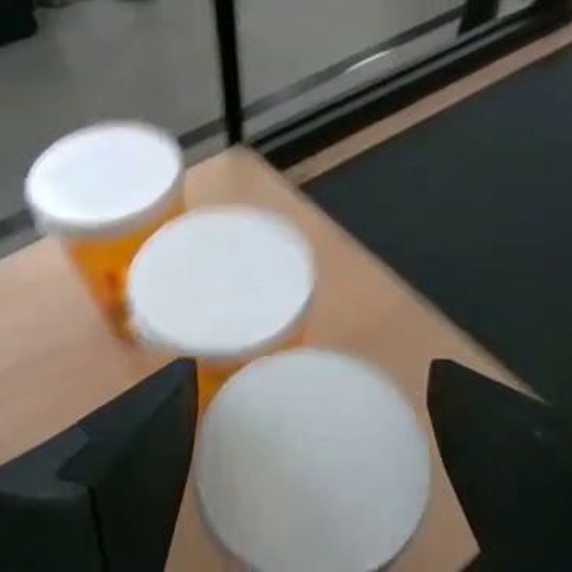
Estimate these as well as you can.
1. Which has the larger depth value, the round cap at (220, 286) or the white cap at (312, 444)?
round cap
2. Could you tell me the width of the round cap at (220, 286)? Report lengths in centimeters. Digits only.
4.4
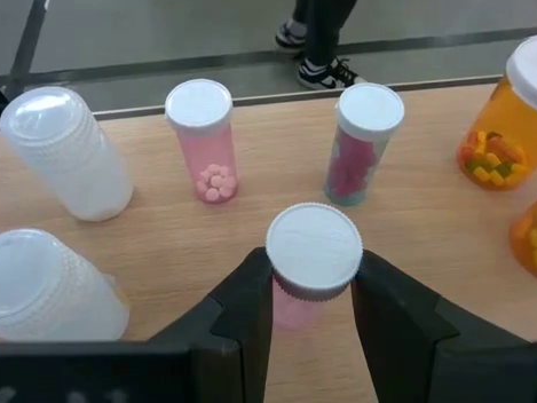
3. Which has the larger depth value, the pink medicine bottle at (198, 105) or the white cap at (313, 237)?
pink medicine bottle
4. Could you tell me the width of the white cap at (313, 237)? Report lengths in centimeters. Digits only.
2.4
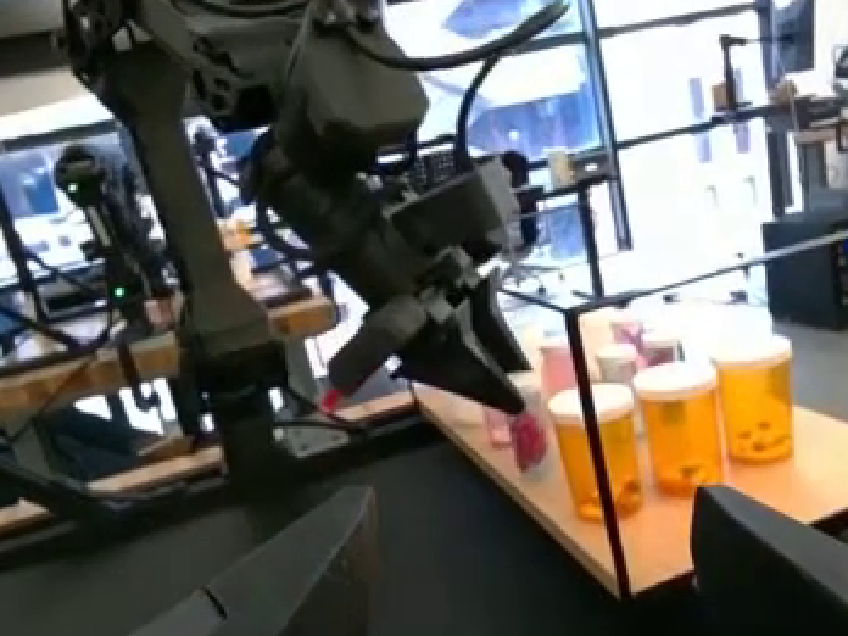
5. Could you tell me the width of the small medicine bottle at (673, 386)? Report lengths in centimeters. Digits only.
4.1
